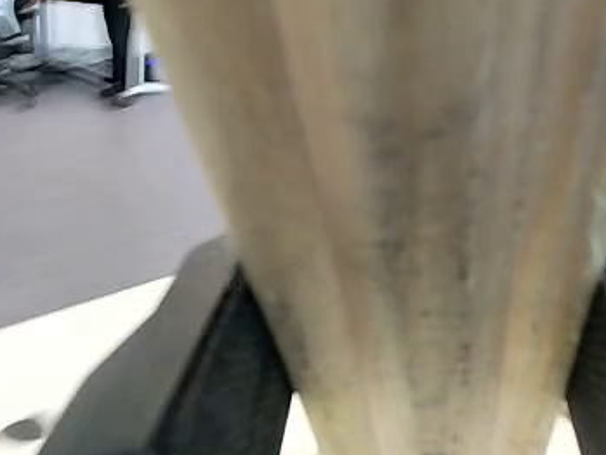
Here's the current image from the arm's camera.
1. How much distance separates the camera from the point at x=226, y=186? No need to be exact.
About 0.07m
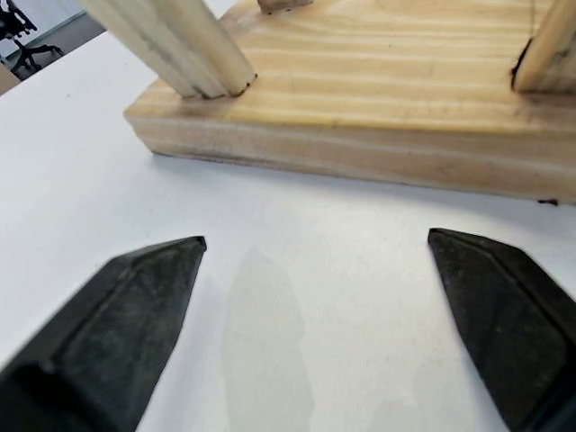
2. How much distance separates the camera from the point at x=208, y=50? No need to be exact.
About 0.12m
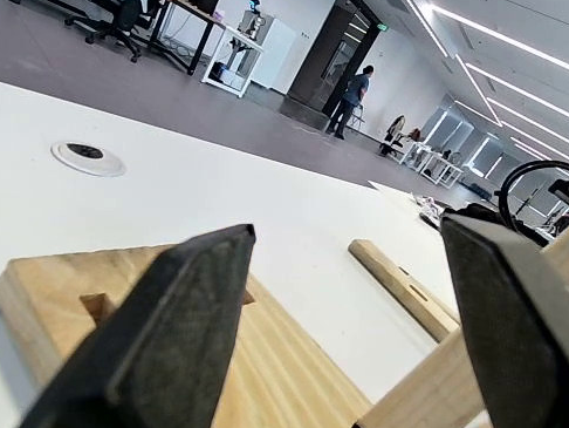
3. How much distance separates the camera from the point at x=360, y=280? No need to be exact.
About 0.46m
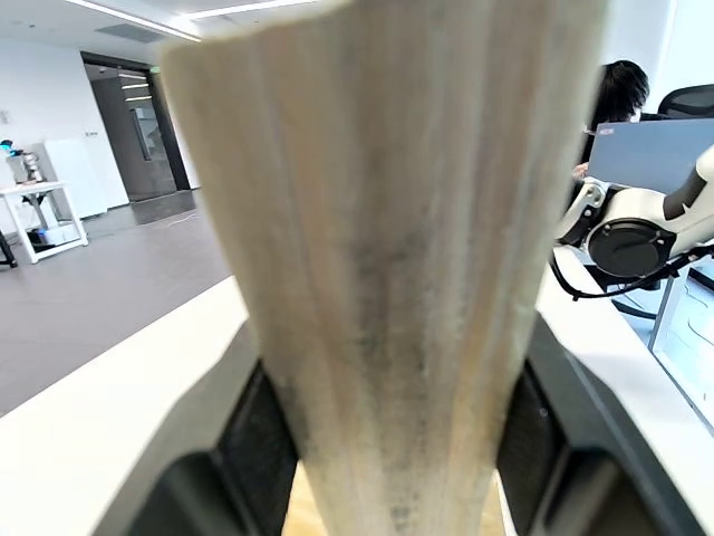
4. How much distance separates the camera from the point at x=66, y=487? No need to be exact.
About 0.30m
